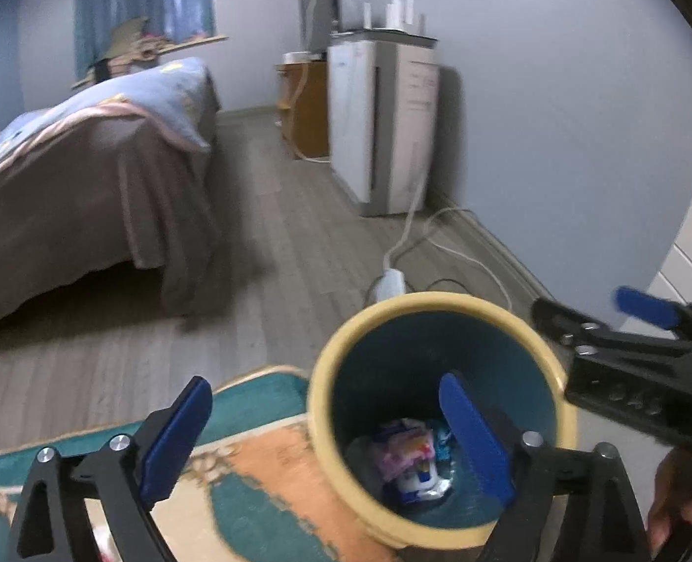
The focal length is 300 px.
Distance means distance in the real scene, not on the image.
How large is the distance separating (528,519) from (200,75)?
1.705 meters

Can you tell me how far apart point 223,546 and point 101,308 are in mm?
767

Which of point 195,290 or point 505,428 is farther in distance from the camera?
point 195,290

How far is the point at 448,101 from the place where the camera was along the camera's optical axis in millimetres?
802

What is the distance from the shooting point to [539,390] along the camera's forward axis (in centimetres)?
26.4

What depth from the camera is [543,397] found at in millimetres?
257

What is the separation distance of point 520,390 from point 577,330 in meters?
0.245

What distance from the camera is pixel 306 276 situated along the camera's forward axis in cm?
75.8

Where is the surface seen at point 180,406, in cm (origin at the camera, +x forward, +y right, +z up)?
(8.2, -5.4, -4.1)

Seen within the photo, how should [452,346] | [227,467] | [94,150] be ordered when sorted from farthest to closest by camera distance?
[94,150], [452,346], [227,467]

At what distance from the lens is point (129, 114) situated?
42.8 centimetres

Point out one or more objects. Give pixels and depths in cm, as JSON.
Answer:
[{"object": "rug", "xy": [253, 507], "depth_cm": 18.1}]

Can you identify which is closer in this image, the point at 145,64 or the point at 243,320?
the point at 243,320

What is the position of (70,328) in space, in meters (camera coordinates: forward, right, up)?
(0.575, -0.762, -0.121)

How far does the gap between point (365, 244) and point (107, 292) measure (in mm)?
783

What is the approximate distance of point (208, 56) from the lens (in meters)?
2.055

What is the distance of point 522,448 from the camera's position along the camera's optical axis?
6.4 cm

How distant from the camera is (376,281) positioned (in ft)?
2.456
